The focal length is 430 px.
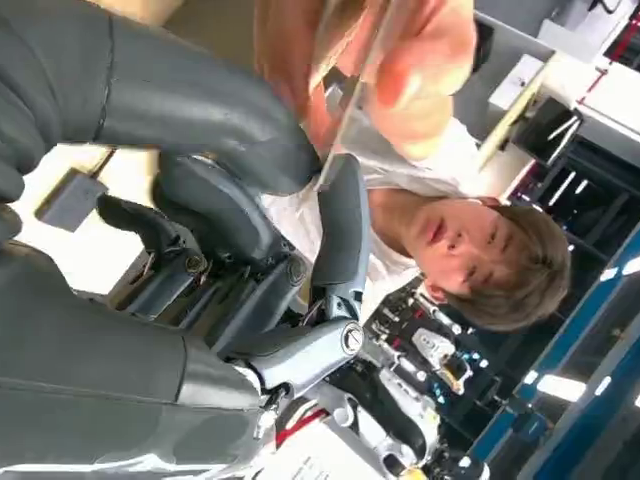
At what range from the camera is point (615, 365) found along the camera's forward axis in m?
3.397

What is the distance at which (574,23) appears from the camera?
4.056 meters

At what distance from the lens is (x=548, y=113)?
2837mm

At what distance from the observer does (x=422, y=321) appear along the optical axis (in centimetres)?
426.4

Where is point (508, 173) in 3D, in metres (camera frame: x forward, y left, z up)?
(2.971, -1.300, 0.459)

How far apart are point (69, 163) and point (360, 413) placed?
159.1cm

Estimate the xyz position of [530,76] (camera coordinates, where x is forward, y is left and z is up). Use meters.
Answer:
(2.571, -1.258, 0.978)

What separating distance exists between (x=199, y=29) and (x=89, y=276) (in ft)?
1.208

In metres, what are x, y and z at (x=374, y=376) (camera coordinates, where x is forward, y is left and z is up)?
(1.969, -0.249, -0.624)

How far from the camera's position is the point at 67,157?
46.3cm

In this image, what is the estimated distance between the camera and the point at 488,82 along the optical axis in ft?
8.804

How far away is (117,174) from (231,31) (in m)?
0.243

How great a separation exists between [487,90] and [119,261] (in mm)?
2623

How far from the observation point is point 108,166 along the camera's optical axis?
50.7 centimetres

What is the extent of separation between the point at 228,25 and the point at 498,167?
2920 mm

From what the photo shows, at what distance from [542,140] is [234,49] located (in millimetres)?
3037

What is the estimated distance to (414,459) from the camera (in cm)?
172.6

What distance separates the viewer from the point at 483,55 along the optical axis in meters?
2.744
